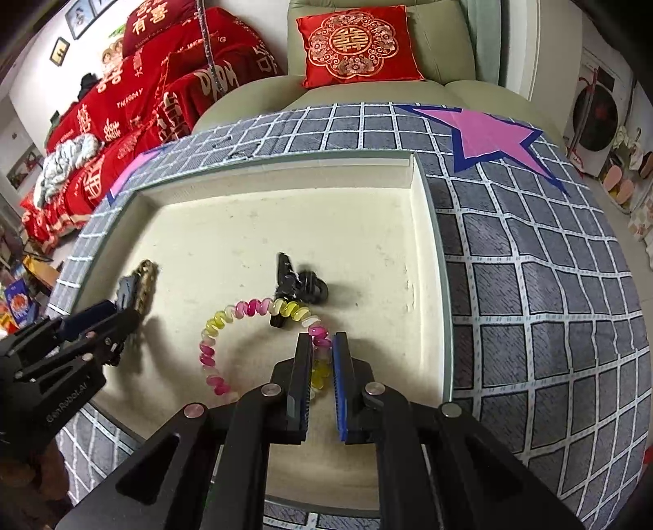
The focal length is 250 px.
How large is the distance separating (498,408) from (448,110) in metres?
0.355

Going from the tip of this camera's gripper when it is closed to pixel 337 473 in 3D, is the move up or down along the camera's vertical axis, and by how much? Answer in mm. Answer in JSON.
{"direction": "down", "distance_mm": 62}

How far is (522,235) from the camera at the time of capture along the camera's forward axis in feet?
0.478

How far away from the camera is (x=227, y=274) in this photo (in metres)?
0.170

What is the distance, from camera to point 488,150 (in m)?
0.205

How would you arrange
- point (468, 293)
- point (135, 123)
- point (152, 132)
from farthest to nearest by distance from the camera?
1. point (135, 123)
2. point (152, 132)
3. point (468, 293)

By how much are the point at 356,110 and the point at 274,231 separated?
0.226 metres

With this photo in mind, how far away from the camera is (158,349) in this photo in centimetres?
14.9

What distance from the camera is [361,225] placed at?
17.3cm

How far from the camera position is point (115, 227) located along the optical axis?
0.653ft

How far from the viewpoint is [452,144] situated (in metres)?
0.212

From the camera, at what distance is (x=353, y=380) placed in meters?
0.079

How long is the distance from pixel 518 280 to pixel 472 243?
0.141 feet

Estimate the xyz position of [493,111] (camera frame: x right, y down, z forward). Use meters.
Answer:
(0.410, -0.394, 0.383)

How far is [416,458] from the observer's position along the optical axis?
44 mm

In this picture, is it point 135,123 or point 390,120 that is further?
point 135,123

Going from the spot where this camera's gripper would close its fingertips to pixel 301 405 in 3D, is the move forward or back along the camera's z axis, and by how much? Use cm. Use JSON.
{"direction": "back", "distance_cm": 6.1}

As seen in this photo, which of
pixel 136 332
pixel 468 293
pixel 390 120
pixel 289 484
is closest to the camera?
pixel 289 484

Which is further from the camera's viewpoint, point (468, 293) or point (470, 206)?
point (470, 206)

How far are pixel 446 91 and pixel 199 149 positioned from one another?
724 mm

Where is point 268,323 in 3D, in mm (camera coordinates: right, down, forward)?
(-30, 27, 145)

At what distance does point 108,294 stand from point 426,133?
379 millimetres

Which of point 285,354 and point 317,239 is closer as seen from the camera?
point 285,354

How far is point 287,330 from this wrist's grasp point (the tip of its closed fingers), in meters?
0.024

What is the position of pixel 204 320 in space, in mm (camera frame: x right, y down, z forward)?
(-77, 28, 154)

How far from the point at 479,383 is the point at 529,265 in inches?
3.69

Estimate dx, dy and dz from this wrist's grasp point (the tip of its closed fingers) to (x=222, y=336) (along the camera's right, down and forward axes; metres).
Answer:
(-0.062, 0.000, 0.017)
